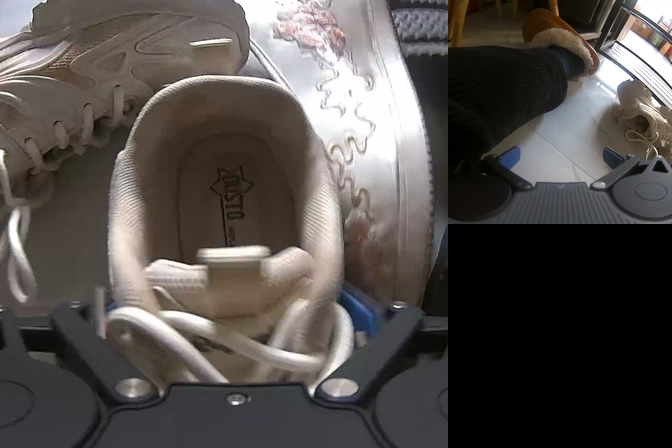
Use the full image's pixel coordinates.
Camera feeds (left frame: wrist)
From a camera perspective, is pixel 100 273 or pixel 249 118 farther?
pixel 100 273

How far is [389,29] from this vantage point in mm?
156

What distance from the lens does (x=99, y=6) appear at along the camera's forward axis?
157 millimetres

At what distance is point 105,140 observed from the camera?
19.5 centimetres

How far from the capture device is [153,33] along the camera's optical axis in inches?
6.48

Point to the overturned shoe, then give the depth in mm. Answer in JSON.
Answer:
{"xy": [368, 120], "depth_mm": 144}

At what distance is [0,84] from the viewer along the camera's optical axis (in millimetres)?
154

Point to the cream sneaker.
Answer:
[226, 176]

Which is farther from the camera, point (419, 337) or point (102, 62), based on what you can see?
point (102, 62)

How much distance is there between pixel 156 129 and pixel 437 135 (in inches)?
8.82

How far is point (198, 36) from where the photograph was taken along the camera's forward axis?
0.172 metres

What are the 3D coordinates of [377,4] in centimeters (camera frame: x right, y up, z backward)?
(8.7, 12.5, -16.1)

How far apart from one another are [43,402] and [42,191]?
0.197 m

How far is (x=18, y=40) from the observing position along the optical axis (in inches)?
6.54

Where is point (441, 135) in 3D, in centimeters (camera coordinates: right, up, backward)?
(17.1, 6.8, -23.4)

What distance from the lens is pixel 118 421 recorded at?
1.97 inches

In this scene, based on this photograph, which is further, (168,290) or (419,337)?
(168,290)

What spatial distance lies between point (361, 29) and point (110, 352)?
0.628 feet

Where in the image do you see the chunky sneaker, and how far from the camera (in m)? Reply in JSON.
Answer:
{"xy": [66, 77], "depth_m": 0.160}

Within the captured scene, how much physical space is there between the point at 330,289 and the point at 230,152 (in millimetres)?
62
